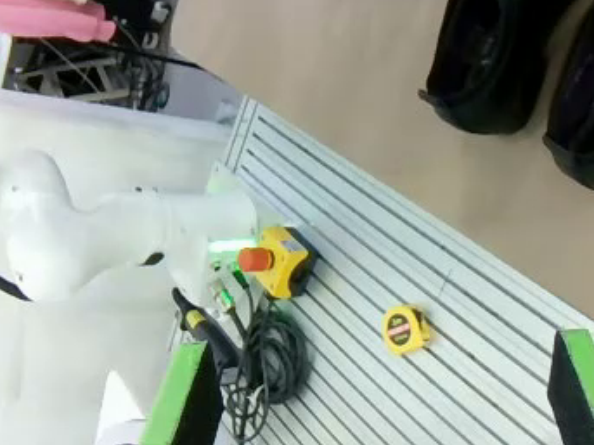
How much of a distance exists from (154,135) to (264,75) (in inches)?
53.30

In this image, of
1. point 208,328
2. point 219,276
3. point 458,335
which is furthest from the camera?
point 208,328

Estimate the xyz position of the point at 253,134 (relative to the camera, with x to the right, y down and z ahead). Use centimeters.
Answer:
(-7.4, -14.7, 105.2)

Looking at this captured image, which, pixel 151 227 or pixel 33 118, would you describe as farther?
pixel 33 118

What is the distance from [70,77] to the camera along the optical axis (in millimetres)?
3426

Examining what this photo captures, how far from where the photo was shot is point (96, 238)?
843 millimetres

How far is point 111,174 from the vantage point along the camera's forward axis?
2.03 meters

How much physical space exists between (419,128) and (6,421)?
213.1cm

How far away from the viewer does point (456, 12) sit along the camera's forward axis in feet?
1.50

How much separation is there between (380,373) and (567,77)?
1.741 feet

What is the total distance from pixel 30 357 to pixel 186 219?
58.18 inches

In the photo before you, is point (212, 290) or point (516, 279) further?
point (212, 290)

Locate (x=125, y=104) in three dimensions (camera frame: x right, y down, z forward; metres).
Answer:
(-0.946, -0.625, 3.323)

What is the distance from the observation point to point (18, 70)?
337.5 centimetres

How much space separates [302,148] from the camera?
956 mm

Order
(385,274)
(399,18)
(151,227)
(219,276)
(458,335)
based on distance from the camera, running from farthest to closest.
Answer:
(219,276)
(151,227)
(385,274)
(458,335)
(399,18)

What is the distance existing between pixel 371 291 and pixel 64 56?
3053 mm

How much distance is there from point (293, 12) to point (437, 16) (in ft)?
0.77

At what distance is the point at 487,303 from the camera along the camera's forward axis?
2.263ft

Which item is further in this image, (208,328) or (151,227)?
(208,328)

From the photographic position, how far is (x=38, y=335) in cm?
208.5

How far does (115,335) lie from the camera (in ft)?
7.50

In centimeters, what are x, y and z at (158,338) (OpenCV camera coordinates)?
(-54.8, 45.7, 241.7)
